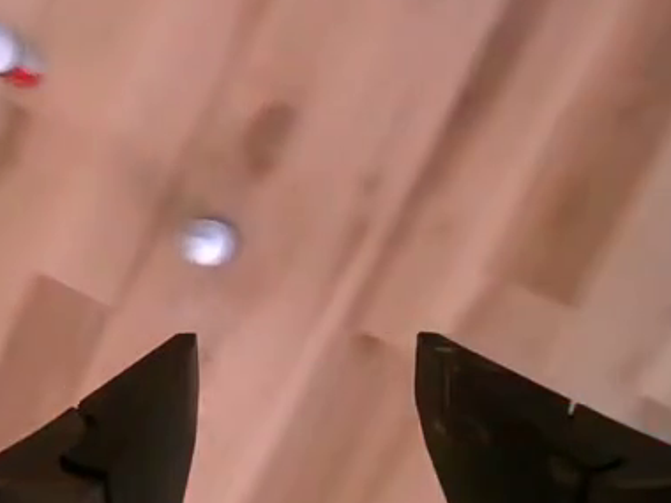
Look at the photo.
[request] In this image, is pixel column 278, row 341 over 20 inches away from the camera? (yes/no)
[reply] No
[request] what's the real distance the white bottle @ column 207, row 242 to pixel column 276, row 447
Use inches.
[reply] 4.3 inches
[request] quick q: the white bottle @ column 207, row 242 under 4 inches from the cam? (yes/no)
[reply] No
